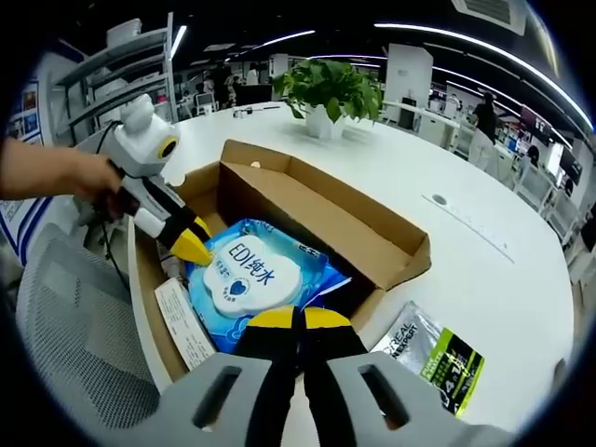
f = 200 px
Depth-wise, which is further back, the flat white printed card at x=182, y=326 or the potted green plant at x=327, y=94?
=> potted green plant
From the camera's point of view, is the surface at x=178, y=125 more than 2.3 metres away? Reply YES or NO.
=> NO
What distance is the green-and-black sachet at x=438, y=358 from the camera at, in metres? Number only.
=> 0.14
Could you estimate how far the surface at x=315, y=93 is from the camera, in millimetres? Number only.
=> 505
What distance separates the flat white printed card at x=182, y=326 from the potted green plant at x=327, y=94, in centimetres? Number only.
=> 62
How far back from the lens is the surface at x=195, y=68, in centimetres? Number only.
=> 405
